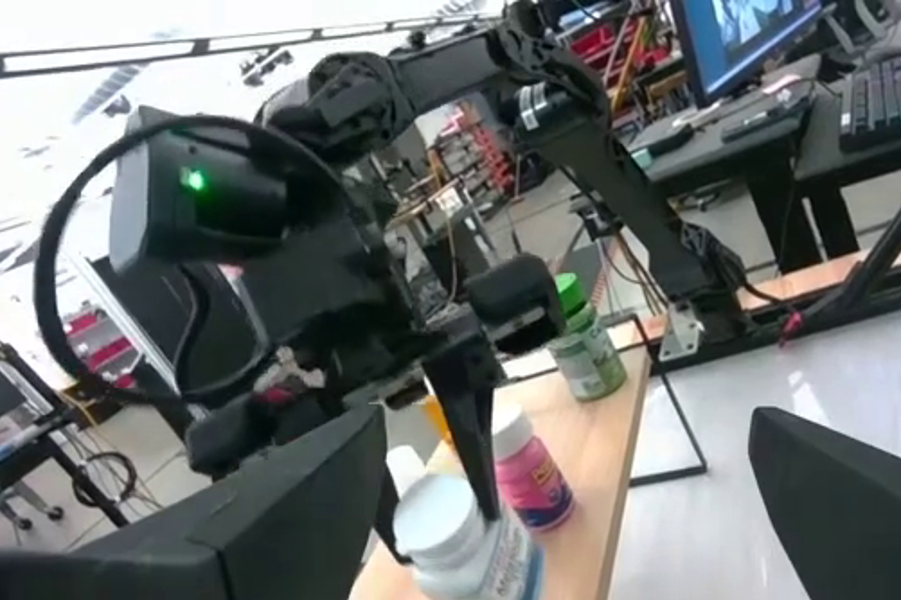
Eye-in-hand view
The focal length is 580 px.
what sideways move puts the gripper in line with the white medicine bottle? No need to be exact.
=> The horizontal offset in the image from the tool tip to the white medicine bottle is 1 inch left.
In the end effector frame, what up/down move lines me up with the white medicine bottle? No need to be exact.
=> In the eye-in-hand camera, the up/down gap between the gripper's aim and the white medicine bottle is 5 inches down.
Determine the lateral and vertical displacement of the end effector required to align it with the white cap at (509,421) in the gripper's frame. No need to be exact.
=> To line the gripper up with the white cap at (509,421) in its own frame, it should move 1 inch left and 4 inches down.
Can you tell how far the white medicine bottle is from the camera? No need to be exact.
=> The range from the camera to the white medicine bottle is 10 inches.
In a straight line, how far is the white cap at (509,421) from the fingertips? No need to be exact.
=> Straight-line range from the fingertips to the white cap at (509,421): 9 inches.
